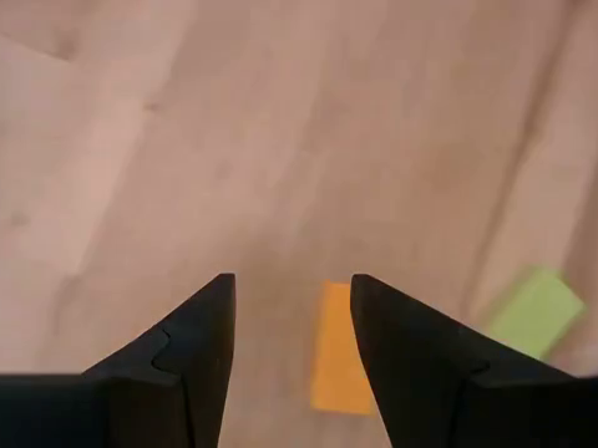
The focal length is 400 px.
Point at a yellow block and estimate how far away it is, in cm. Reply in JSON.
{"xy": [340, 385], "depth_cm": 18.9}
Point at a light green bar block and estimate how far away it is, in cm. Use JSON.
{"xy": [531, 322], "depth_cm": 20.0}
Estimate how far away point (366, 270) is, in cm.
20.7
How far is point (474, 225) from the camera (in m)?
0.213
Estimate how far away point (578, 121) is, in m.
0.222
